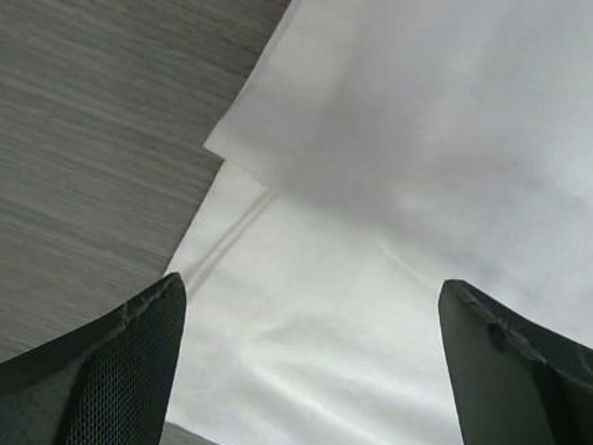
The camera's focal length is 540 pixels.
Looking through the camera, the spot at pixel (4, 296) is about 22.9 cm away.
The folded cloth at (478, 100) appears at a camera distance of 18.3 cm.
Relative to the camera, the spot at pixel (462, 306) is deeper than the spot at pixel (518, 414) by 3.5 cm.
